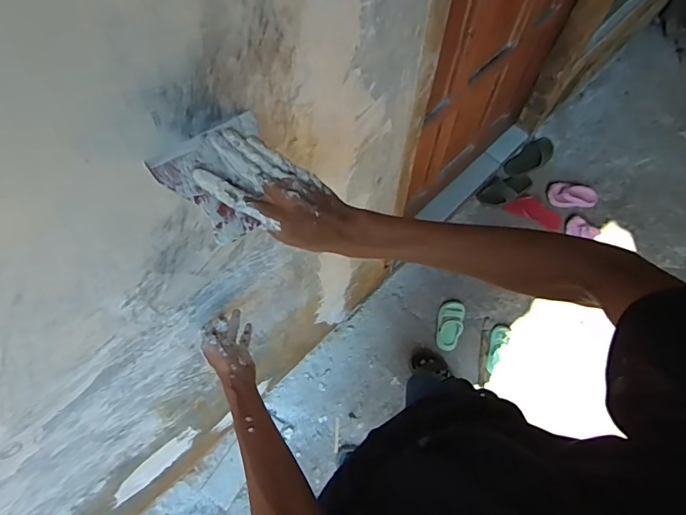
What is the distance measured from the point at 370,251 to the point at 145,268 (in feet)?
0.87

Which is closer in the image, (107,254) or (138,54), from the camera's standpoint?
(138,54)

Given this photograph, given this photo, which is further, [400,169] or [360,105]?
[400,169]

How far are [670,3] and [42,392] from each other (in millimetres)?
2732

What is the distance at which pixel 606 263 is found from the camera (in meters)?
0.45

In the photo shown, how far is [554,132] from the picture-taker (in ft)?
6.24

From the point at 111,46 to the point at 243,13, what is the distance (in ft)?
0.39

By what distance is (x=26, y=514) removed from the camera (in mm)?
792

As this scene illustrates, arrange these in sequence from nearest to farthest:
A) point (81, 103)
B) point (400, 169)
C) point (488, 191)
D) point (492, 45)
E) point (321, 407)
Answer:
point (81, 103) < point (400, 169) < point (492, 45) < point (321, 407) < point (488, 191)

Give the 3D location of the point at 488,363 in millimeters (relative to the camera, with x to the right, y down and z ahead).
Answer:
(499, 364, 1610)

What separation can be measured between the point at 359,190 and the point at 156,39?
1.801ft

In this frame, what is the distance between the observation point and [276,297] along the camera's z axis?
95.4 centimetres

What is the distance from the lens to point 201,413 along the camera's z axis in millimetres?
1131

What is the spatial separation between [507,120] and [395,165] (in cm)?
97.7

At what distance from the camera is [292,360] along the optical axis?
4.590 feet

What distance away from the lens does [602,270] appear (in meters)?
0.44

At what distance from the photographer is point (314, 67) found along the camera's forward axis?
1.686ft

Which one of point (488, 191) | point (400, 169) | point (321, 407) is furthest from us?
point (488, 191)

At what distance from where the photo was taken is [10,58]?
0.28m

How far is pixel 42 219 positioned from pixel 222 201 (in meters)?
0.15

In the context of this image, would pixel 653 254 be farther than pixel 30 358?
Yes

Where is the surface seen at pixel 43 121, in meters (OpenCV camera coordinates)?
(-0.210, -0.095, 0.328)

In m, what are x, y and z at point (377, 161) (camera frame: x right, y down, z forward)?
(0.062, -0.173, 0.845)
